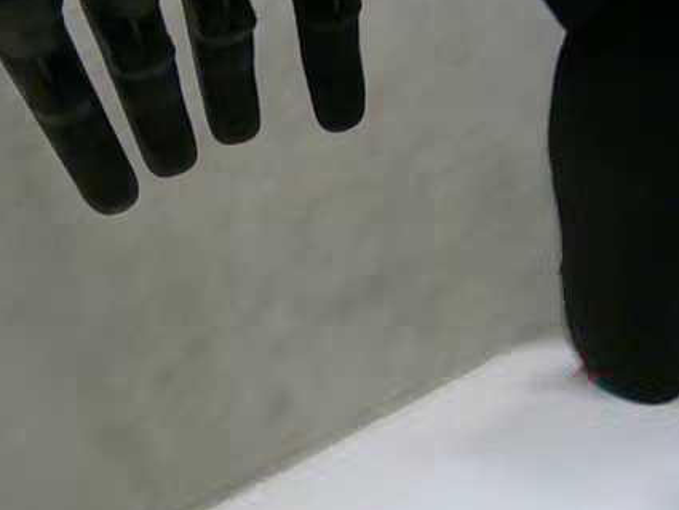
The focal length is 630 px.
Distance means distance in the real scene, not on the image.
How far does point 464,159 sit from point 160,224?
485 mm

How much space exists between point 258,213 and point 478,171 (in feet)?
1.290

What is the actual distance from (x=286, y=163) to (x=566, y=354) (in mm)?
449

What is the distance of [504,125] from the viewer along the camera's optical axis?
1.016 m

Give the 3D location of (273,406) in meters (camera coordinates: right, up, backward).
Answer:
(-0.076, -0.176, -0.712)

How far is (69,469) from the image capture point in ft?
1.889

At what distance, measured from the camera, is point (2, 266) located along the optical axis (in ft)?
1.862

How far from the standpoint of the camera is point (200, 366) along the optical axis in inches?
26.22

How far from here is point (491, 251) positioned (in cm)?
96.4

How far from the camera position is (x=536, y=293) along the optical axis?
1016 millimetres

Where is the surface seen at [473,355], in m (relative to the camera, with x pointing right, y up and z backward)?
(0.197, -0.149, -0.915)

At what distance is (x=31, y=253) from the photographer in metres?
0.584

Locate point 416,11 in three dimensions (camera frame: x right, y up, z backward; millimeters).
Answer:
(110, 346, -928)

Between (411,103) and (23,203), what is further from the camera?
(411,103)

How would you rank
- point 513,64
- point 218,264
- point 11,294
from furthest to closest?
point 513,64 → point 218,264 → point 11,294

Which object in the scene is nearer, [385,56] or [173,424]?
[173,424]

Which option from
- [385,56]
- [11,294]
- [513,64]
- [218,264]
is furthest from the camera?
[513,64]

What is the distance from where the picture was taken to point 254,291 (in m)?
0.717

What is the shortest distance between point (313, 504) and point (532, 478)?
205 millimetres

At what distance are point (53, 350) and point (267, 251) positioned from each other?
0.258 m

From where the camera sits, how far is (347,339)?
785 mm

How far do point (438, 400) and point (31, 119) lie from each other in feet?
1.849

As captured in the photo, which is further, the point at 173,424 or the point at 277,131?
the point at 277,131
